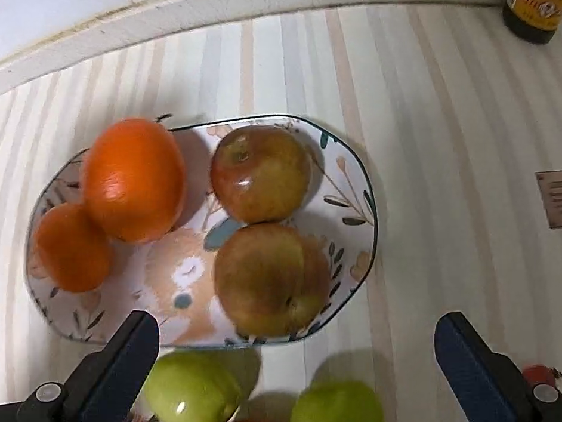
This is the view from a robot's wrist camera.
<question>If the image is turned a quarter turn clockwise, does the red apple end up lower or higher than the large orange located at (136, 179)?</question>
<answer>Lower</answer>
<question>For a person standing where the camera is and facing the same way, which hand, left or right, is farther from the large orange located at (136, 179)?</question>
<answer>Right</answer>
